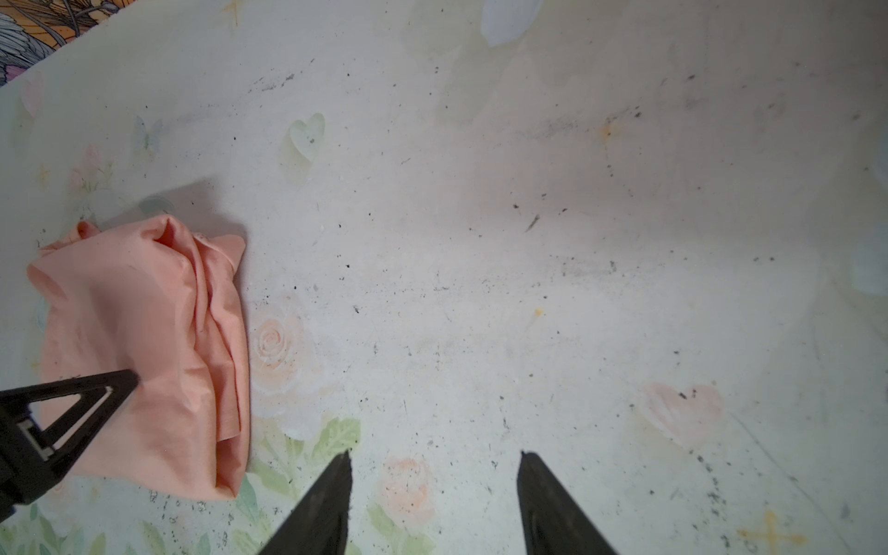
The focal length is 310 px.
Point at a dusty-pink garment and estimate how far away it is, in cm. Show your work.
Position in the image: (137, 284)
Edge pixels: (134, 223), (143, 485)
Span in pixels = sqrt((143 - 134)**2 + (485 - 223)**2) = 262 px
Actual span ~ 21.5 cm
Distance from the camera = focal length * actual span / span in pixels = 310 * 21.5 / 262 = 25.4 cm
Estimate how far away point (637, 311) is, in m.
0.171
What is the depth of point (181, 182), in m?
0.290
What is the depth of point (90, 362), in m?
0.289
